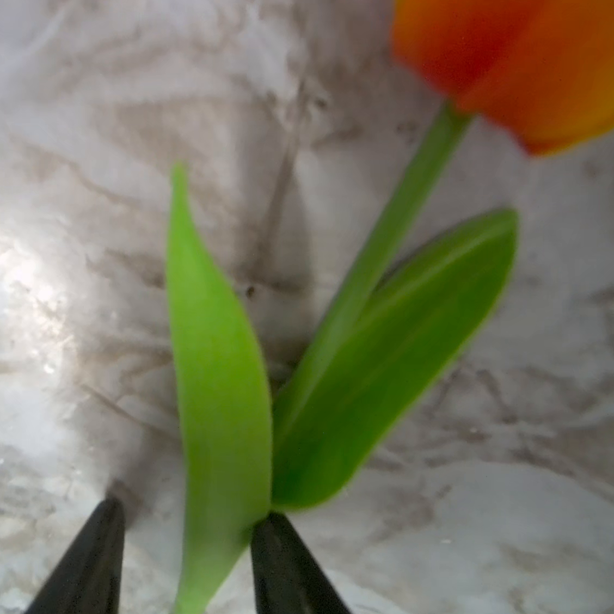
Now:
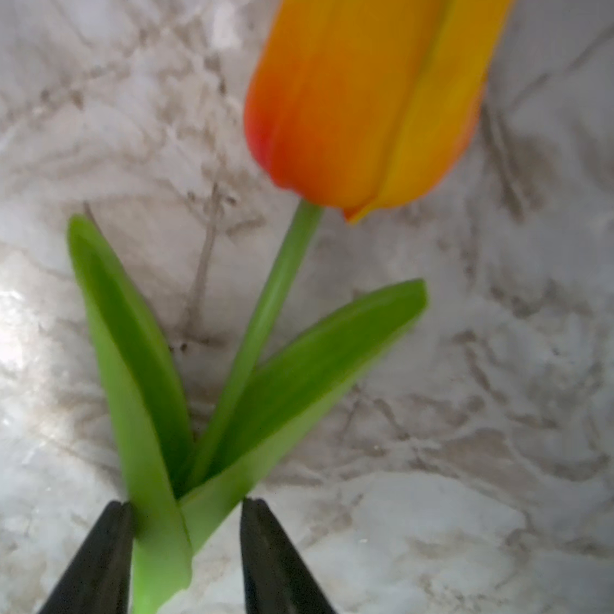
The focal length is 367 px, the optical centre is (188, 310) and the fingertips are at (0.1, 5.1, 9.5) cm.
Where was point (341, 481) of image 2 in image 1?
[425, 468]
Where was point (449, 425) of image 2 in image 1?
[570, 409]
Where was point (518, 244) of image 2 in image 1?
out of view
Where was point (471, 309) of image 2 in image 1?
out of view
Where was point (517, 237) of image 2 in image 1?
out of view
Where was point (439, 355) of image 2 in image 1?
[569, 318]
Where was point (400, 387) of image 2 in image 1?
[513, 356]
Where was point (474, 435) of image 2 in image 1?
[603, 424]
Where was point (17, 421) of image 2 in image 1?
[59, 368]
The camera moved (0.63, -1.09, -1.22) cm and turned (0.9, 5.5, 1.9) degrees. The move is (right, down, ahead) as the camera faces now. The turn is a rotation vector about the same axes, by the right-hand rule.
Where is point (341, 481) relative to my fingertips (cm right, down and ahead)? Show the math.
Match in image 1: (425, 468)
Lens distortion: small
Without the rotation = (425, 468) rotated by (-0.9, -5.5, -1.9) degrees = (384, 459)
Disparity in x = 384 - 341 = 43 px
Pixels from centre = 384 - 188 = 196 px
Depth = (focal length * move right - pixels from centre * move ahead) / disparity = (367 * 0.63 - 196 * (-1.22)) / 43 = (231.21 - (-239.12)) / 43 = 470.33 / 43 = 10.9 cm
Right of the camera: about 4.6 cm
Down from the camera: about 4.7 cm
From the fingertips = (right, down, depth) - fingertips = (4.6, 4.7, 10.9) - (0.1, 5.1, 9.5) = (4.5, -0.4, 1.4) cm
If I closed now, would that point be between the fingertips? maybe
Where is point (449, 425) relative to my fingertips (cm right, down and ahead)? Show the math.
Match in image 1: (570, 409)
Lens distortion: small
Without the rotation = (570, 409) rotated by (-0.9, -5.5, -1.9) degrees = (507, 395)
Disparity in x = 507 - 449 = 58 px
Pixels from centre = 507 - 188 = 319 px
Depth = (focal length * move right - pixels from centre * move ahead) / disparity = (367 * 0.63 - 319 * (-1.22)) / 58 = (231.21 - (-389.18)) / 58 = 620.39 / 58 = 10.7 cm
Right of the camera: about 7.6 cm
Down from the camera: about 3.1 cm
From the fingertips = (right, down, depth) - fingertips = (7.6, 3.1, 10.7) - (0.1, 5.1, 9.5) = (7.5, -2.0, 1.2) cm
If I closed now, would that point be between the fingertips? no
